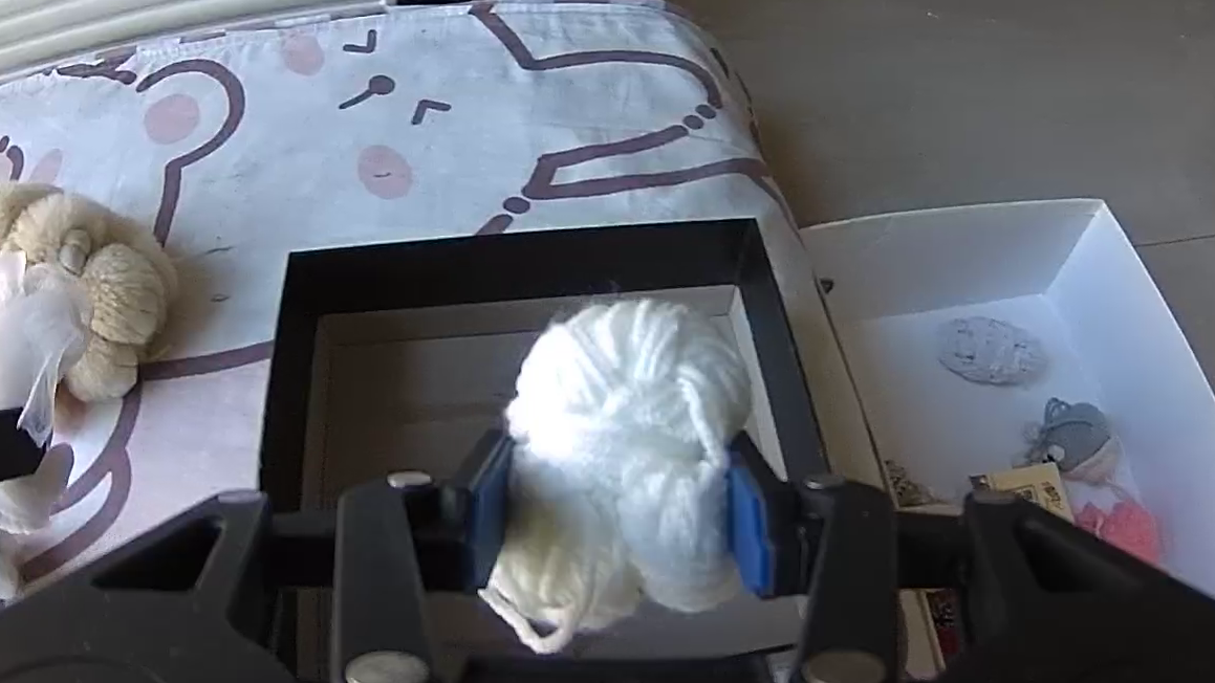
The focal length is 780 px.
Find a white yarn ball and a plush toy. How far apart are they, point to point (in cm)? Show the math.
White yarn ball: at (632, 401), depth ≈ 12.9 cm
Plush toy: at (120, 264), depth ≈ 31.6 cm
Gap in the image plane ≈ 24.0 cm
Depth gap = 31.6 − 12.9 = 18.7 cm
Total distance = √(gap in the image plane² + depth gap²) = √(24.0² + 18.7²) = 30.4 cm
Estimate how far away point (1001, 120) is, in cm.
74.6
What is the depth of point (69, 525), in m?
0.282
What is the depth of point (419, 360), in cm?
34.5
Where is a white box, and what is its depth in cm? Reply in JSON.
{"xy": [1057, 269], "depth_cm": 55.9}
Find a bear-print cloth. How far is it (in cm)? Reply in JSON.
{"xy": [253, 147], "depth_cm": 43.7}
